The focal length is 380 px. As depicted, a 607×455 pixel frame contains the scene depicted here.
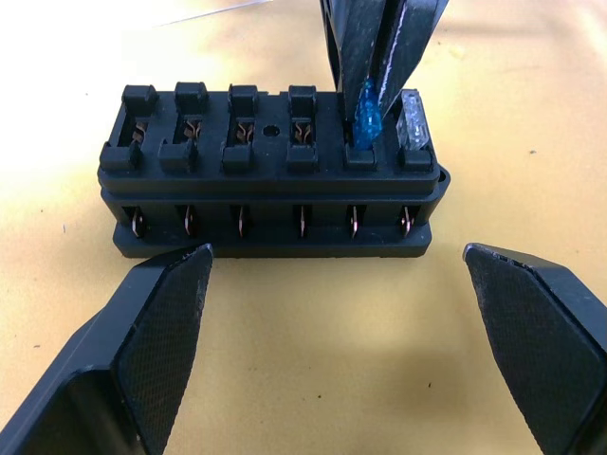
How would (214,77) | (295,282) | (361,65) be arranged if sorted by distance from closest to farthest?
(361,65), (295,282), (214,77)

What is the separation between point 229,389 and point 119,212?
0.185ft

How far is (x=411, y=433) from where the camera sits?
9.0cm

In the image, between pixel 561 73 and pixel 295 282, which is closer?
pixel 295 282

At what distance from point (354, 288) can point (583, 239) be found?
0.076 meters

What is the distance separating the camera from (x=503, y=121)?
0.475ft

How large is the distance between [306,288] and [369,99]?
56mm

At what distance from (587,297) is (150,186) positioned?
99 mm

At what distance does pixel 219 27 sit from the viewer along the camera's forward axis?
0.176 meters

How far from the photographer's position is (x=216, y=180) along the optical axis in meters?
0.095

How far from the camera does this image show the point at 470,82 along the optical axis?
157mm

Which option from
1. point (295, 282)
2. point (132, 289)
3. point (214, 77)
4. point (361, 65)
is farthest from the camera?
point (214, 77)

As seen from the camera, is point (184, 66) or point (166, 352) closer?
point (166, 352)

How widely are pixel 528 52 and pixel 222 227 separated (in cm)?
16.2

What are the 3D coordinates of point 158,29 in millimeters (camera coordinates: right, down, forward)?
(-67, -91, 174)

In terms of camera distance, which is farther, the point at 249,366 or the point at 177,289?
the point at 249,366

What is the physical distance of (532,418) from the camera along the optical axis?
7.2cm

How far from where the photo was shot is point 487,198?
0.410ft

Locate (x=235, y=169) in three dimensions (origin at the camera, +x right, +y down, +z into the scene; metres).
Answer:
(-0.017, -0.014, 0.095)

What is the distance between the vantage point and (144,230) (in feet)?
0.350

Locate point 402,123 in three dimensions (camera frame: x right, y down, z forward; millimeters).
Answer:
(28, -27, 102)

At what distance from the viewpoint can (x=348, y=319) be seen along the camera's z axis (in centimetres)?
10.6

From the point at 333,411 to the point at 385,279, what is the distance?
40mm
